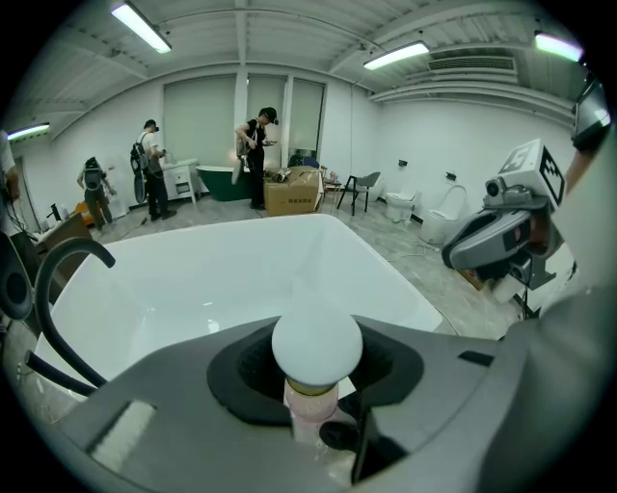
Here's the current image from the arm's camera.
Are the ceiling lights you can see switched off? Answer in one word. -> No
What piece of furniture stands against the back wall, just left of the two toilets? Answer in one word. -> Chair
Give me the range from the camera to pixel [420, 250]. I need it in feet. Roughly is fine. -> ~6 ft.
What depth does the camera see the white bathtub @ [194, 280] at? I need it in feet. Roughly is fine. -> ~2 ft.
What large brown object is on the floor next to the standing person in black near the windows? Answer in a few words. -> A cardboard box
